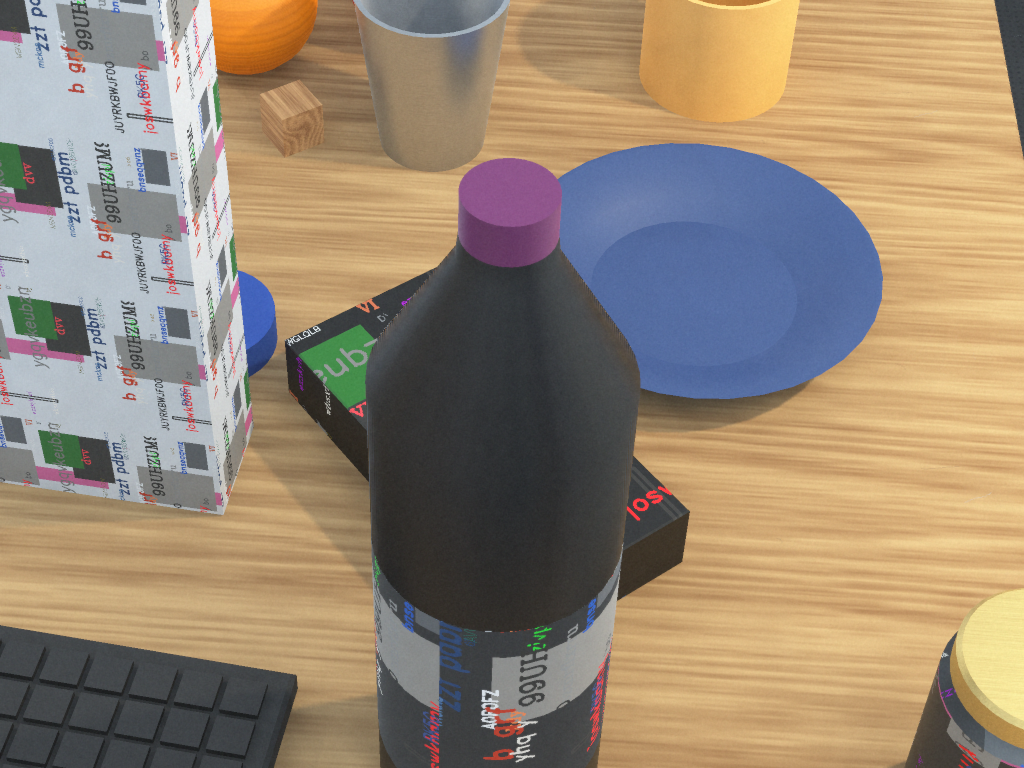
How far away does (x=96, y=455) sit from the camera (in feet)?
2.801

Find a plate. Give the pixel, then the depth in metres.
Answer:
[720, 266], 0.986 metres

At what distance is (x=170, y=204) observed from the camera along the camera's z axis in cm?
73.4

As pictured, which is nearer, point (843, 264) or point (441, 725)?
point (441, 725)

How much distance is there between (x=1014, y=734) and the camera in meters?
0.678

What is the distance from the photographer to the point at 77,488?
0.874 m

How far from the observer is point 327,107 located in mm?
1070

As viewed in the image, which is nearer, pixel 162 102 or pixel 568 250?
pixel 162 102

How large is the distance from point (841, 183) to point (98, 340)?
433mm

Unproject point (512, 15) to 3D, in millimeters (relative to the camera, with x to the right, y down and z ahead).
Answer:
(0, -216, 1133)

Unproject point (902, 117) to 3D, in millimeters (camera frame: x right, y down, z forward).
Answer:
(218, -149, 1079)

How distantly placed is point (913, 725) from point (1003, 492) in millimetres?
141

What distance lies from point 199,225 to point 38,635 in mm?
189

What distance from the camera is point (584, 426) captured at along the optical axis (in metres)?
0.589

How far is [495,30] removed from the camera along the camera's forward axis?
0.975 metres

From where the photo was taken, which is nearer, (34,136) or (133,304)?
(34,136)

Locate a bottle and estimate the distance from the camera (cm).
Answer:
(498, 492), 59.0 cm

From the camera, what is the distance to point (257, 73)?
1089mm

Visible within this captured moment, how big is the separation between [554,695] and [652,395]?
275mm
